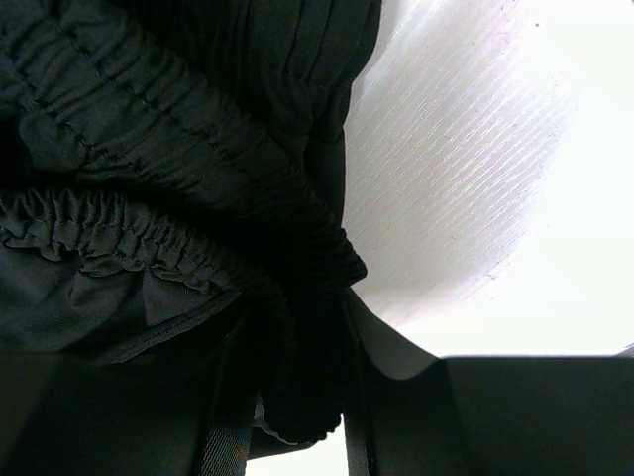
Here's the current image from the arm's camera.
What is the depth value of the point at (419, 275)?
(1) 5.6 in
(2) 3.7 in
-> (1) 5.6 in
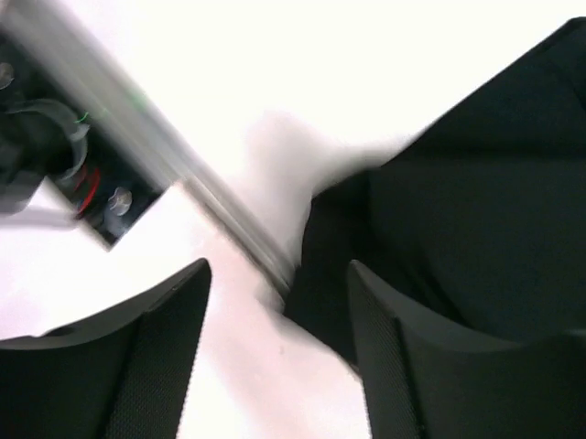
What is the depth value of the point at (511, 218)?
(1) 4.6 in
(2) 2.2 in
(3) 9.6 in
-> (3) 9.6 in
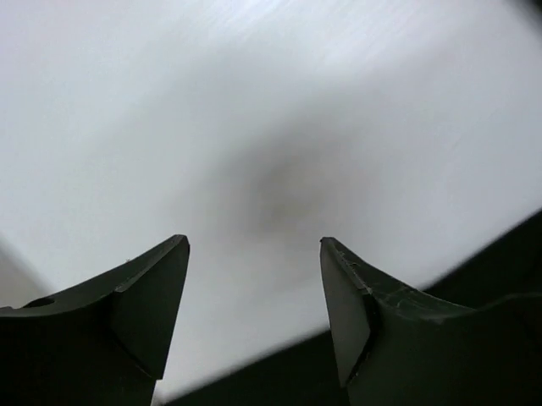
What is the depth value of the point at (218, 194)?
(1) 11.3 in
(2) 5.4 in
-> (1) 11.3 in
